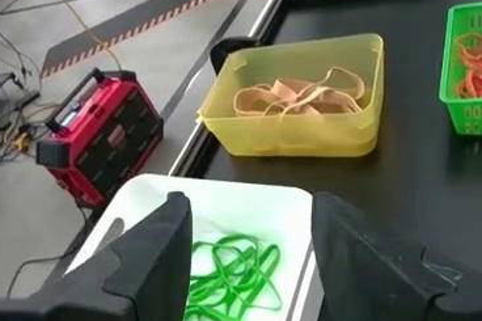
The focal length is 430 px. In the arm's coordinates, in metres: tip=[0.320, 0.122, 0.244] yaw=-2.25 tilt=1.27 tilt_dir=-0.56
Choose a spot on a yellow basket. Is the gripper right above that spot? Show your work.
Yellow basket: at (296, 134)
Spot straight below the gripper: below the picture
Gap right in the picture ~ -0.001 m
Gap up in the picture ~ 0.268 m
Picture right, in the arm's axes = (cos(yaw), sin(yaw)) = (cos(-2.25), sin(-2.25)) = (-0.628, -0.778)
Picture up, in the arm's axes = (-sin(yaw), cos(yaw)) = (0.778, -0.628)
Move = gap right * picture right + gap up * picture up = -0.001 * (-0.628, -0.778) + 0.268 * (0.778, -0.628) = (0.209, -0.168) m
Target = tip + move = (0.320, 0.122) + (0.209, -0.168) = (0.529, -0.046) m
Length of the move = sqrt(0.209**2 + (-0.168)**2) = 0.268 m
Lined up (within 0.02 m)? 0.268 >= 0.02, so no
